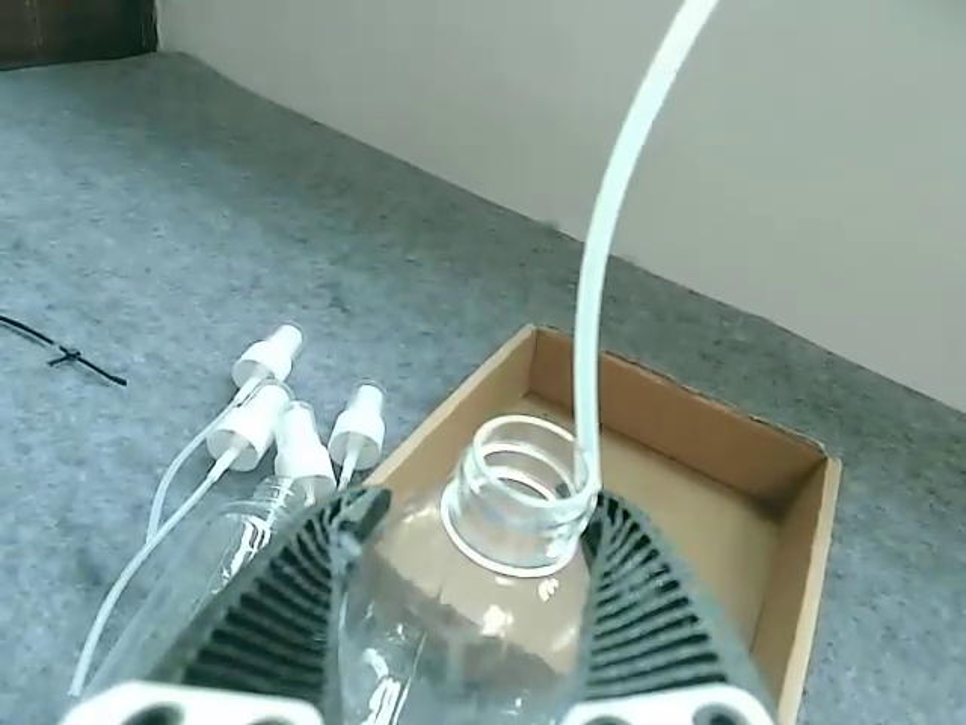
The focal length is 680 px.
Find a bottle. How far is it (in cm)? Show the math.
Pixel: (464, 600)
Edges: (349, 570), (586, 570)
Span in the image = 586 - 349 = 237 px
Actual span ≈ 3.6 cm
Depth = focal length * actual span / span in the image = 680 * 3.6 / 237 = 10.3 cm
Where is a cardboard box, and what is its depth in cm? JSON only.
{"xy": [740, 490], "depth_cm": 32.4}
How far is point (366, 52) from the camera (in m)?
0.55
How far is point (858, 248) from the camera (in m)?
0.41
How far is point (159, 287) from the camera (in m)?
0.38
